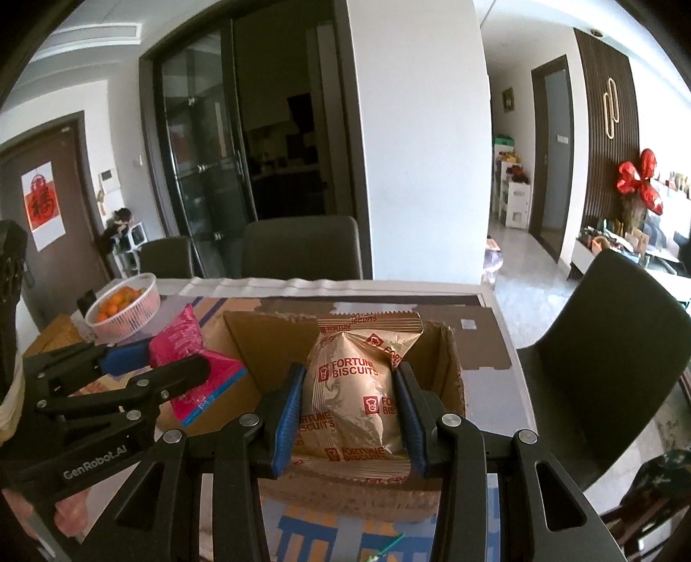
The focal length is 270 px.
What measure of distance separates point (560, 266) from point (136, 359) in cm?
283.9

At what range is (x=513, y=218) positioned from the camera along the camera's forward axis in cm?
278.2

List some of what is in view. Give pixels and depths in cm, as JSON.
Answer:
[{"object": "pink snack packet", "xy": [186, 341], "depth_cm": 14.4}, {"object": "cardboard box", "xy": [454, 389], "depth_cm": 17.8}, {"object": "tan biscuit bag", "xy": [350, 389], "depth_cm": 9.1}]

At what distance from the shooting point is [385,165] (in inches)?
43.72

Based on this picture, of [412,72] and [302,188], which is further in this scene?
[302,188]

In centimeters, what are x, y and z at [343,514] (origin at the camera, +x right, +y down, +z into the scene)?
(-0.6, 22.1, 20.6)

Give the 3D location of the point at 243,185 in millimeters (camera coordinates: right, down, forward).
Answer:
(-638, -679, 1417)

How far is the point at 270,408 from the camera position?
8.2 cm

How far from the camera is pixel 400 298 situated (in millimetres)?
528

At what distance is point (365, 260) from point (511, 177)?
263.3 centimetres

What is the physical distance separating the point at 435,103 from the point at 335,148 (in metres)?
0.593

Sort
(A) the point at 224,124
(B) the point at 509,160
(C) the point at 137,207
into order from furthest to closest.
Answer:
(B) the point at 509,160 → (C) the point at 137,207 → (A) the point at 224,124

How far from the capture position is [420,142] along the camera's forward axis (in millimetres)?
1013

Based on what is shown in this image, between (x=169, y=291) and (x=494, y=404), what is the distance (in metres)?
0.836

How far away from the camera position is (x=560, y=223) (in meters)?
2.237

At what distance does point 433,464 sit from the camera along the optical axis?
2.36 inches

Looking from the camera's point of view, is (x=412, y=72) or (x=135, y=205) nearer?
(x=412, y=72)

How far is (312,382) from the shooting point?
9.9cm
